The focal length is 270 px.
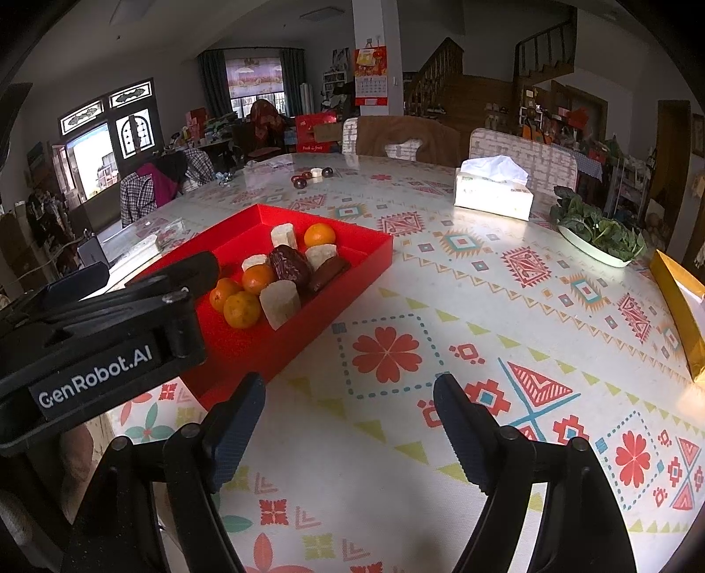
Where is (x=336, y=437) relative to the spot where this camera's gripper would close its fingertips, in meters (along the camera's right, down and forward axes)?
(-0.008, 0.045, 0.024)

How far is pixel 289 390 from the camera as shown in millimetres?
180

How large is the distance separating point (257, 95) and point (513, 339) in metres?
6.30

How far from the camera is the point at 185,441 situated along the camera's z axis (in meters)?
0.06

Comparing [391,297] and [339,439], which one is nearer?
[339,439]

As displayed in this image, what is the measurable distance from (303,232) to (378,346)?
0.655ft

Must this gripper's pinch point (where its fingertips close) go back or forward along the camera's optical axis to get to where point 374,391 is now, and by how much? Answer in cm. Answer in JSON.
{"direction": "forward", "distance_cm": 4.8}

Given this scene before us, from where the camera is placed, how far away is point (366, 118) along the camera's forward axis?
0.86 metres

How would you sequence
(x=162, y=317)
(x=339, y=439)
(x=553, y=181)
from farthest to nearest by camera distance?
(x=553, y=181) → (x=339, y=439) → (x=162, y=317)

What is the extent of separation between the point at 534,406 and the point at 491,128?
341.8cm

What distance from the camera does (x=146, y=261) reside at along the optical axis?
0.35 meters

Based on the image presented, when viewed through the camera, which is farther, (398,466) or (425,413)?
(425,413)

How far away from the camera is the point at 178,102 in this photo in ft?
10.10

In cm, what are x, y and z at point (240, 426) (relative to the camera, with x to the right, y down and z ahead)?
(-3.7, 4.1, 8.1)

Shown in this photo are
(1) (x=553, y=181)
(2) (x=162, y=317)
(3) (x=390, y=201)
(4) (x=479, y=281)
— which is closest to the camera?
(2) (x=162, y=317)

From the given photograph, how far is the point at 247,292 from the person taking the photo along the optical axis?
220mm

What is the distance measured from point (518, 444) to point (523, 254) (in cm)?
31.2

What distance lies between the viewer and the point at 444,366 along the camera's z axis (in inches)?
7.33

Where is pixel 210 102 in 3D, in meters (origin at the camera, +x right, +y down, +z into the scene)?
(-2.552, -3.760, 3.477)

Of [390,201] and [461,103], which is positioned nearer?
[390,201]

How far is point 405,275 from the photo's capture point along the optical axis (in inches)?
10.65

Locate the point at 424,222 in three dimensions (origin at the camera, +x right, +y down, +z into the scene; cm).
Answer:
(10.8, -11.7, 36.3)

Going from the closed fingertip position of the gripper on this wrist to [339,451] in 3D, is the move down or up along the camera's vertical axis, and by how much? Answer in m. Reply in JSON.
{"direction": "down", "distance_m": 0.052}

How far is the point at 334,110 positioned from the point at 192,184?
7.054ft

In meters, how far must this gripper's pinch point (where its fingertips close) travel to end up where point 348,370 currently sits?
0.06

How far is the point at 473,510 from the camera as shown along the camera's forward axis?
0.11m

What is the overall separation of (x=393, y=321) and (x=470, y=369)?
0.246 ft
